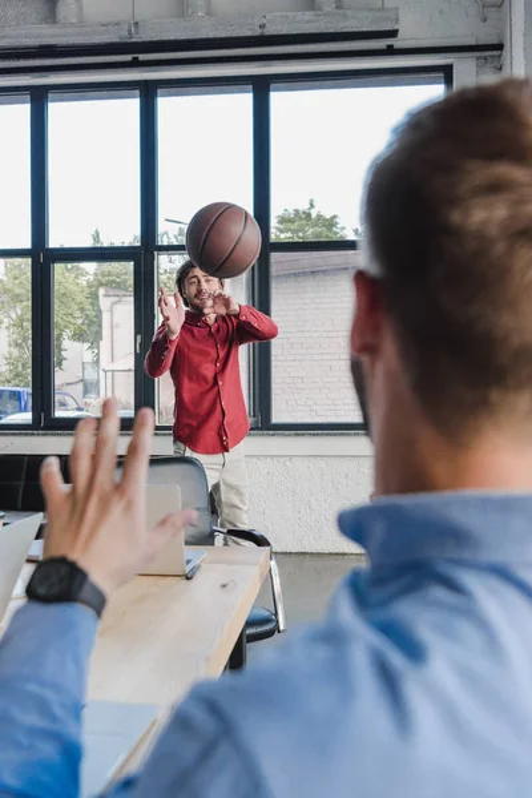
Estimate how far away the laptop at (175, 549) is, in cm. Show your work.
Edges: (171, 484), (171, 576)
True size: about 18.6 cm
Size in the image = 576 - 484 = 92 px
Focal length: about 760 px
Distance from the camera = focal length * true size / size in the image = 760 * 18.6 / 92 = 153.7 cm
